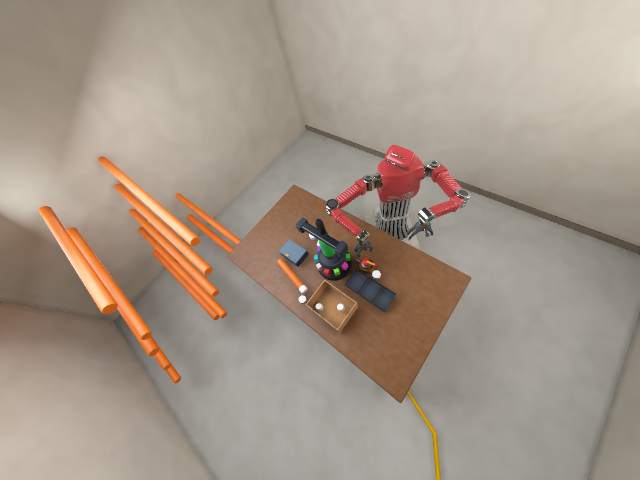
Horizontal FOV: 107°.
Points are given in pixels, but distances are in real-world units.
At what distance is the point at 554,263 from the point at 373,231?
1.872 metres

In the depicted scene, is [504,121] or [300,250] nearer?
[300,250]

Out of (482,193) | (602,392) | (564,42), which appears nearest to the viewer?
(564,42)

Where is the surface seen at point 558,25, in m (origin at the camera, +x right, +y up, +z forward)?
(1.481, 1.332, 1.486)

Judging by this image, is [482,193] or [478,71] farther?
[482,193]

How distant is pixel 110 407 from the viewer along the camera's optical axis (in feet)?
6.364

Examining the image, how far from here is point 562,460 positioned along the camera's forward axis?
5.587 feet

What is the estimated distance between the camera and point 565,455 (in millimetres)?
1711

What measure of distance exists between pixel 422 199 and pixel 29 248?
3.881 meters

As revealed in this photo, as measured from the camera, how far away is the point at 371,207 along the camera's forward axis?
3008mm

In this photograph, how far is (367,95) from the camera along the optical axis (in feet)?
8.993

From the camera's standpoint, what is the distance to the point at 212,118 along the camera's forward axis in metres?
2.714

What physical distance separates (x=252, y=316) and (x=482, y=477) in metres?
2.306

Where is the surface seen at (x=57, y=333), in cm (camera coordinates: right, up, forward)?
(-241.9, -86.2, 220.5)

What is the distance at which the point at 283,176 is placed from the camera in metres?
3.565

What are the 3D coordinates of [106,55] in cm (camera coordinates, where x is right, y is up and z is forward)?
(-166.0, 143.5, 186.1)

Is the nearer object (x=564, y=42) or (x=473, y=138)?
(x=564, y=42)

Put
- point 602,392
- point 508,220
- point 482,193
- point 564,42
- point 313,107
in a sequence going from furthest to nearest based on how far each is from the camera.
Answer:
1. point 313,107
2. point 482,193
3. point 508,220
4. point 602,392
5. point 564,42

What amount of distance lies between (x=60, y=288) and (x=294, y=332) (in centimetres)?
235.4

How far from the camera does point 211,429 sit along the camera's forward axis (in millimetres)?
2217

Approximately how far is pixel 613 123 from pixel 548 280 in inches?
52.35

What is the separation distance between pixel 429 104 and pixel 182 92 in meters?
2.449

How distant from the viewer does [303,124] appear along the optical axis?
387.3cm
